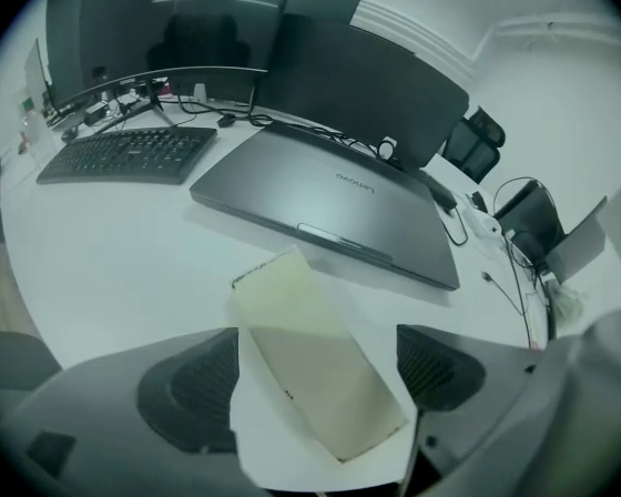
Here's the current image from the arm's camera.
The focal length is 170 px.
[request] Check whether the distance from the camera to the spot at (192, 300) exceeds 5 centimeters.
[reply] yes
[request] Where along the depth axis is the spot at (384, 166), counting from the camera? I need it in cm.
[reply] approx. 29.9 centimeters
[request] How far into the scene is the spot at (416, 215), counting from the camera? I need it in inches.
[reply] approx. 9.2 inches
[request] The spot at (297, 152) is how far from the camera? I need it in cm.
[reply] approx. 23.6 centimeters
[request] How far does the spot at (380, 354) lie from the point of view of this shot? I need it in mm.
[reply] approx. 133 millimeters
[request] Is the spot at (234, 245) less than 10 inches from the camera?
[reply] yes
